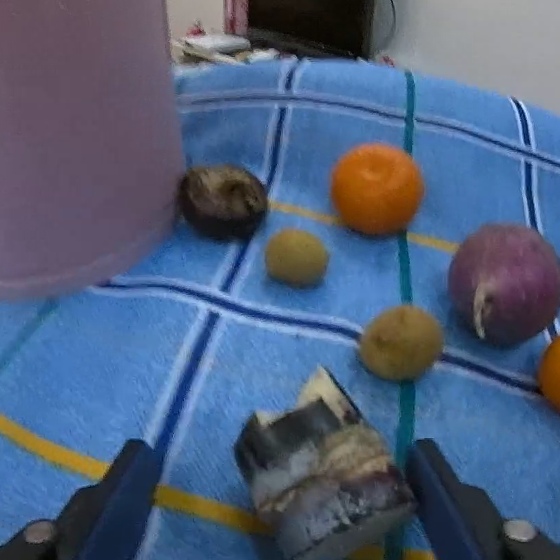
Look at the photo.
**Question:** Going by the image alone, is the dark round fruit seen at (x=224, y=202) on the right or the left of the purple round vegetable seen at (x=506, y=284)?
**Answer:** left

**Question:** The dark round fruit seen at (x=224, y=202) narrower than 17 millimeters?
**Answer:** nope

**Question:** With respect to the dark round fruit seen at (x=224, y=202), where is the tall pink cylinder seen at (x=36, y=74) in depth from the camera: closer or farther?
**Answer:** closer

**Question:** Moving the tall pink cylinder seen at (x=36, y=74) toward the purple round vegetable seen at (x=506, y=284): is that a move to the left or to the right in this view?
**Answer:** right

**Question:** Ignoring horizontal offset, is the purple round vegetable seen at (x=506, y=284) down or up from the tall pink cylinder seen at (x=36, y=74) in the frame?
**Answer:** down

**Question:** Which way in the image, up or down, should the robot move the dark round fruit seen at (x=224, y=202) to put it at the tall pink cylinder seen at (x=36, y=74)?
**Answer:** up

